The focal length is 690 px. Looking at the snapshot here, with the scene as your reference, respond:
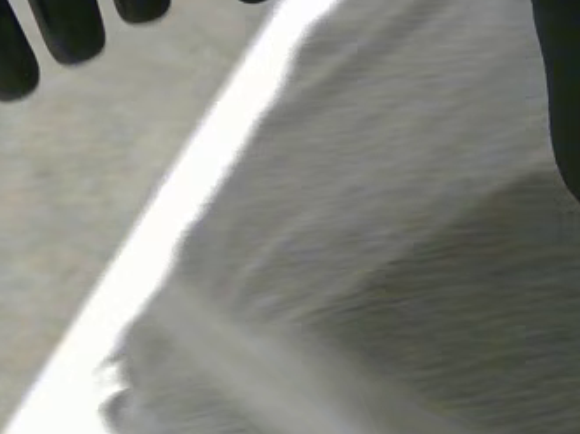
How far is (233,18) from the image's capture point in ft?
2.241

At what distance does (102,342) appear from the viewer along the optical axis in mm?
544

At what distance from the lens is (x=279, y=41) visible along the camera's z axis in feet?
1.967

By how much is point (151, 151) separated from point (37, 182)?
112 millimetres

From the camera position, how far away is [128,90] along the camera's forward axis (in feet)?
2.134

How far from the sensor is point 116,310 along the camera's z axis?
55.7cm

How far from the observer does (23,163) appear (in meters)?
0.621

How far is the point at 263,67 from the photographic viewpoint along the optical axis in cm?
59.0

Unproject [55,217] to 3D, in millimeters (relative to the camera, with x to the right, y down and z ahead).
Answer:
(-223, 1, 640)

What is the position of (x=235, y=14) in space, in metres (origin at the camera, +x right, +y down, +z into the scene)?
(-0.055, -0.204, 0.684)

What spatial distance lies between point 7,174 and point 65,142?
0.060m

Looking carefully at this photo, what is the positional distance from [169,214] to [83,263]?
12.9 centimetres

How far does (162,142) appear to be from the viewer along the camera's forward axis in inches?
26.40

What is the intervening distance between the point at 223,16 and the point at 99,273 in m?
0.283

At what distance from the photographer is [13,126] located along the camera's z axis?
0.613 m

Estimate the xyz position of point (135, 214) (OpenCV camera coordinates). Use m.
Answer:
(-0.151, -0.003, 0.666)

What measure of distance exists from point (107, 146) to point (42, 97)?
7.5 centimetres
